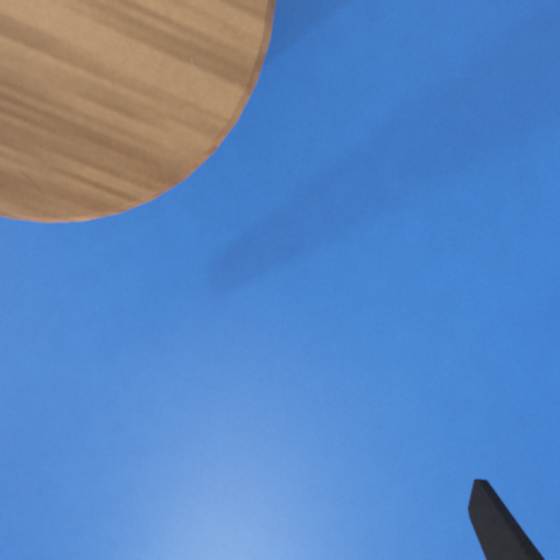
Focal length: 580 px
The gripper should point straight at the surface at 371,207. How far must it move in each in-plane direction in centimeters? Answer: Right: 3.5 cm; up: 5.4 cm
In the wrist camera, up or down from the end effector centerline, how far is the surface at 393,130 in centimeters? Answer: Up: 7.3 cm
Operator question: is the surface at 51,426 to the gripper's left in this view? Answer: Yes
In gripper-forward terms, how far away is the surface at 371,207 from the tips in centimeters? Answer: 4.0 cm
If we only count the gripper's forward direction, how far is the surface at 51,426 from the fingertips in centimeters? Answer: 4.0 cm
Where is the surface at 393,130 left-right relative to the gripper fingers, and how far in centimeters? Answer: Right: 3.8 cm
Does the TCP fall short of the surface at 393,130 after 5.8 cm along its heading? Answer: No
